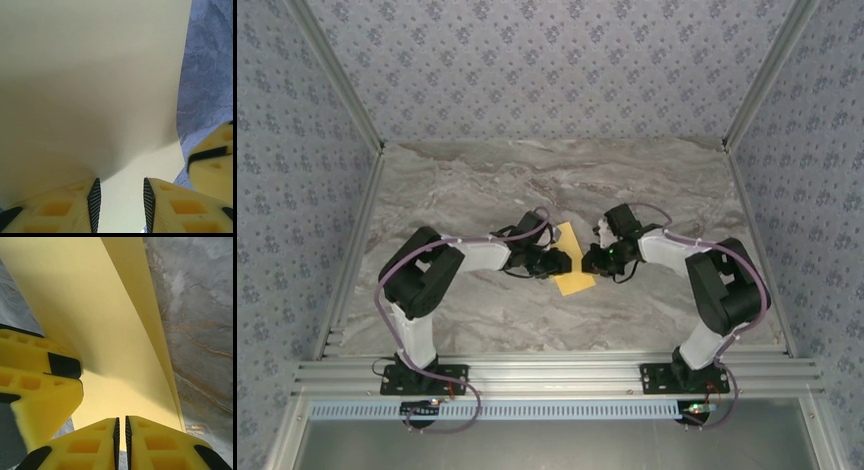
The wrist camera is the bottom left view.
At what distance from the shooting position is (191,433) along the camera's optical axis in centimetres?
9.7

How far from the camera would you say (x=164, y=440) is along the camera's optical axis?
0.069m

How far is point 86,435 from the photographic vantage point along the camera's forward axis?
0.071 metres

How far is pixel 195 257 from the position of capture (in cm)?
7.2

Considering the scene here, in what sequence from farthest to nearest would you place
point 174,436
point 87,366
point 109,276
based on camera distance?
point 87,366 → point 109,276 → point 174,436

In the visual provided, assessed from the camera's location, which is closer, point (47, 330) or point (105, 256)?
point (105, 256)

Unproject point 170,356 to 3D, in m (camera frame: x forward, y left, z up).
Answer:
(0.091, -0.026, -0.001)

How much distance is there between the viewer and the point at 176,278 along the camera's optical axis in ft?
0.259

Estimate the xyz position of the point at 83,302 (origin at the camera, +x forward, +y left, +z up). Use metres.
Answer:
(0.104, 0.018, 0.028)

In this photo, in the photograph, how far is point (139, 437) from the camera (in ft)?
0.225

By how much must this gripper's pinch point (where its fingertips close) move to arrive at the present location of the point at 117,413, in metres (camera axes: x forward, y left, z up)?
(0.034, 0.002, -0.005)

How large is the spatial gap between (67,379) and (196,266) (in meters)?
0.083

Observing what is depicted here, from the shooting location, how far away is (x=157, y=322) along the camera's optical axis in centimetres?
8.9

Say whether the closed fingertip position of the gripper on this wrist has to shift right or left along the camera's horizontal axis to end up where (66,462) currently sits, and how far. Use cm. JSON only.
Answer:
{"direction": "left", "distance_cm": 1.8}

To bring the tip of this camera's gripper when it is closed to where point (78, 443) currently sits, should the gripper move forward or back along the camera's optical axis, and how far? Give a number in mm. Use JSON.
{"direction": "back", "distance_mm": 24}

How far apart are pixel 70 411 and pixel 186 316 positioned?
78 millimetres

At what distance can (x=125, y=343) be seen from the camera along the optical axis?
0.333 feet

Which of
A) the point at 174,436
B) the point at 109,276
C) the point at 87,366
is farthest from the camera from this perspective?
the point at 87,366

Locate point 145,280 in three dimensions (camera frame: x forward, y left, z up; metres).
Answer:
(0.086, -0.013, 0.034)

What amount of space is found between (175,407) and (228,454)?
31 mm

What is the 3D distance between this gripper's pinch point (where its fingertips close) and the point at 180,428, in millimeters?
32

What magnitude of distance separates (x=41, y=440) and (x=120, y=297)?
7.9 cm

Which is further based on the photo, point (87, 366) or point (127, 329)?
point (87, 366)

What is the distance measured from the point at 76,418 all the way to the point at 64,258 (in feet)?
0.394

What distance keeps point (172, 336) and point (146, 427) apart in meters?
0.042

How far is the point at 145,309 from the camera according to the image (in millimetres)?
90

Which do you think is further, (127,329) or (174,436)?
(127,329)
